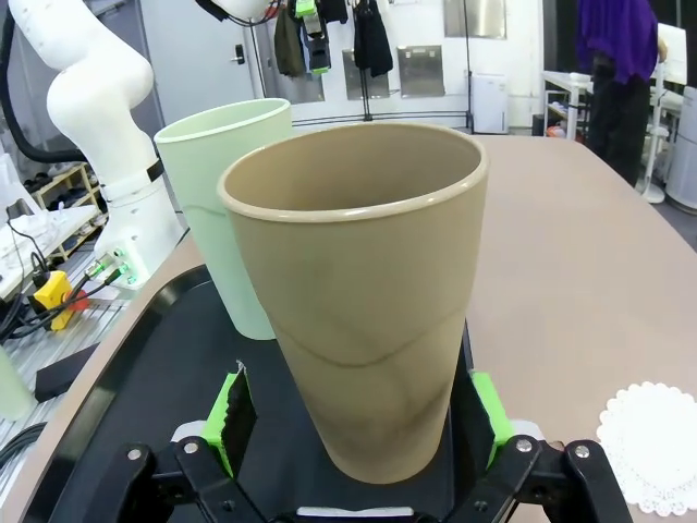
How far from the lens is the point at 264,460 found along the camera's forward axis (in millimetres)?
203

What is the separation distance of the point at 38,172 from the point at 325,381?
3308 mm

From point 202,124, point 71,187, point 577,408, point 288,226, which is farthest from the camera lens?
point 71,187

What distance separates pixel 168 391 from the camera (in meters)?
0.249

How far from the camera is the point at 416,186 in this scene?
0.511ft

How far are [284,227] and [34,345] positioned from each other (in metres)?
0.711

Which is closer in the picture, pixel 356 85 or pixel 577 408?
pixel 577 408

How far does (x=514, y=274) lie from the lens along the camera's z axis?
0.325 meters

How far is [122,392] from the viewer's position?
0.823 feet

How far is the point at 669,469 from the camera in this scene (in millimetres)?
155

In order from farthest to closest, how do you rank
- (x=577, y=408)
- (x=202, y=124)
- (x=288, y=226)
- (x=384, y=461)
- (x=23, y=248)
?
(x=23, y=248)
(x=202, y=124)
(x=577, y=408)
(x=384, y=461)
(x=288, y=226)

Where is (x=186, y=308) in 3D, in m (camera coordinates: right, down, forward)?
(-0.147, 0.032, 0.326)

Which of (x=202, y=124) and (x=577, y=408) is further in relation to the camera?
(x=202, y=124)

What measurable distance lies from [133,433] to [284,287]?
200 mm

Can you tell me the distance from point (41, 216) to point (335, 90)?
319.3 cm

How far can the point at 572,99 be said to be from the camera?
2.165 metres

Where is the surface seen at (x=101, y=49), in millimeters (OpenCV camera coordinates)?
(-385, -340, 447)

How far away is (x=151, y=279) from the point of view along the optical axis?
1.239ft

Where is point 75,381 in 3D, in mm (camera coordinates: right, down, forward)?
(-233, 91, 264)

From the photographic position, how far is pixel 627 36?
1.184 m

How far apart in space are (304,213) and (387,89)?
3816mm

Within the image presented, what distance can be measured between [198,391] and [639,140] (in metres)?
2.075

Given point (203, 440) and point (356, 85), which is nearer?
point (203, 440)
